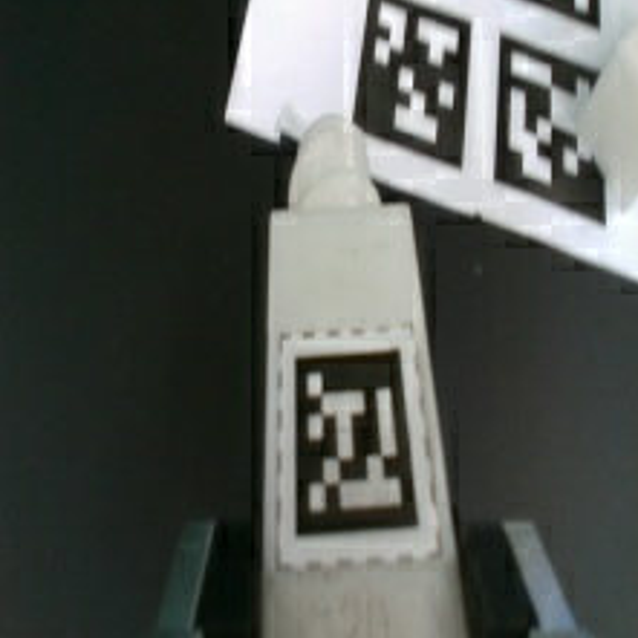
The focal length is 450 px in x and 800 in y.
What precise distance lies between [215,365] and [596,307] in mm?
145

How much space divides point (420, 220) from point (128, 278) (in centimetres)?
11.0

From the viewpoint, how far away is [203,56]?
18.8 centimetres

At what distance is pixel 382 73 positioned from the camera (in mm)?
190

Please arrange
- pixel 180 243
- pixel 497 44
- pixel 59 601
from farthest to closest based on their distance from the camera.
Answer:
1. pixel 497 44
2. pixel 180 243
3. pixel 59 601

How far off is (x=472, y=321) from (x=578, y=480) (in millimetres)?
48

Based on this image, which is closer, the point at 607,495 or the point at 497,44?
the point at 607,495

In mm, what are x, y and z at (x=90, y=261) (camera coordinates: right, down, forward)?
(-82, -12, 166)

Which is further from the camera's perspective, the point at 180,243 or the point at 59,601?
the point at 180,243

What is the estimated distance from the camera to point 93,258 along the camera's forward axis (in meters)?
0.166

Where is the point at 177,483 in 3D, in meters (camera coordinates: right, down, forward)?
(-0.047, 0.031, 0.154)

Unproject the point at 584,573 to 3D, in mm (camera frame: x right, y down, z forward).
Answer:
(91, 49, 155)

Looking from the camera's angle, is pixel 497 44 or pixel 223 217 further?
pixel 497 44

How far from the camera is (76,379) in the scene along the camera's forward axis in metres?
0.158

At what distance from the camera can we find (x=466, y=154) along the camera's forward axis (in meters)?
0.185

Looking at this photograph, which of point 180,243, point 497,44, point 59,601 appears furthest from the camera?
point 497,44

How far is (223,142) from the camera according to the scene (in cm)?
18.0

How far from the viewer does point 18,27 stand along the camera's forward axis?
18.4cm

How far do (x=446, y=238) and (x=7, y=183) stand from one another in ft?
0.543

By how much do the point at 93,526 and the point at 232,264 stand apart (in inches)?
2.65

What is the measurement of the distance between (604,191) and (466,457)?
0.294 feet

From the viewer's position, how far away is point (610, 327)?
0.572 ft

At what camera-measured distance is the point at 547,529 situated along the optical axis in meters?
0.158
